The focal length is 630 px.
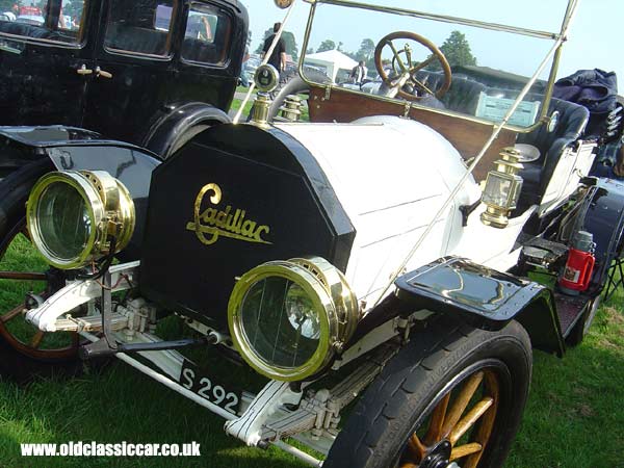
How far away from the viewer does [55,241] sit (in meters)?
2.14

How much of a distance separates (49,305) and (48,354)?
0.67 meters

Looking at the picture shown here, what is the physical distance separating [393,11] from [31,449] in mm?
2445

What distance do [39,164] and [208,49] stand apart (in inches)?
121

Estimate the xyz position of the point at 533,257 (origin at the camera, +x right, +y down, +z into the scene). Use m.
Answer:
(1.08, 0.11, 3.08)

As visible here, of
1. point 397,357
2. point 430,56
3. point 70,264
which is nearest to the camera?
point 397,357

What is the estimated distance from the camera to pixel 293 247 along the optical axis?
189 centimetres

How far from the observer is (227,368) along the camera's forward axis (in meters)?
2.88

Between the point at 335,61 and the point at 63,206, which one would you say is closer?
the point at 63,206

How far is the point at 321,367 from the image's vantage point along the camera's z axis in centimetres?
167

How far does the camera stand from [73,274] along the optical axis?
2199 mm

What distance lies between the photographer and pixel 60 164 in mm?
2361

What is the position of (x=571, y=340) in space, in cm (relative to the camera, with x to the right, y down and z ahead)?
(156, 64, 381)

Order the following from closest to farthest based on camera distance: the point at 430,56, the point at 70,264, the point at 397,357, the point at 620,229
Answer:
the point at 397,357 → the point at 70,264 → the point at 430,56 → the point at 620,229

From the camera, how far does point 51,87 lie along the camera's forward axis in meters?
4.26

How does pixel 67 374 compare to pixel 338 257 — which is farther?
pixel 67 374

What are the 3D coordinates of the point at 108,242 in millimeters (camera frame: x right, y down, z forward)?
(-658, 29, 2045)

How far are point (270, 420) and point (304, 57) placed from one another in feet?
6.83

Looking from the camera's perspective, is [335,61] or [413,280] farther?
[335,61]

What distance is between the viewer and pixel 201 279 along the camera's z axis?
208 cm

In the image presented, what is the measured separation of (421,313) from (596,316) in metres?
2.88

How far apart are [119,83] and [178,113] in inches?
20.1

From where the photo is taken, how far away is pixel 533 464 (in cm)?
266
